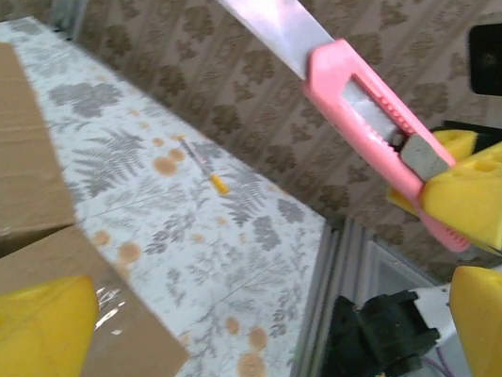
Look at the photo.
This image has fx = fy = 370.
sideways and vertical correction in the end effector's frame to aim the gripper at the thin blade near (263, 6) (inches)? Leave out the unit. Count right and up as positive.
[-0.1, 2.5]
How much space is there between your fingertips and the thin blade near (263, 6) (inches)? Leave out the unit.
3.3
